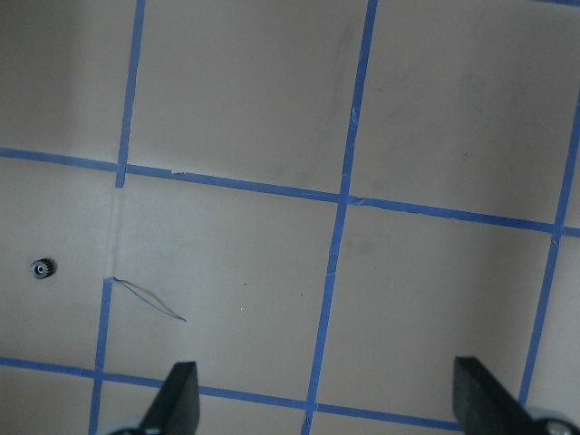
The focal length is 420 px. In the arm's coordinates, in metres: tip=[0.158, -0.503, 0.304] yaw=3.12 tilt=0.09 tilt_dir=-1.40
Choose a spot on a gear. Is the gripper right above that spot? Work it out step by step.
Gear: at (43, 267)
Going straight down, the gripper lands at: (308, 262)
Offset right in the image ≈ -0.296 m
Offset up in the image ≈ 0.000 m
Image right, in the arm's axes = (cos(yaw), sin(yaw)) = (cos(3.12), sin(3.12)) = (-1.000, 0.022)
Image up, in the arm's axes = (-sin(yaw), cos(yaw)) = (-0.022, -1.000)
Move = offset right × image right + offset up × image up = -0.296 × (-1.000, 0.022) + 0.000 × (-0.022, -1.000) = (0.296, -0.007) m
Goal = tip + move = (0.158, -0.503) + (0.296, -0.007) = (0.454, -0.510) m
Distance to move = √(0.296² + (-0.007)²) = 0.296 m
Lined up (within 0.02 m)? 0.296 ≥ 0.02, so no
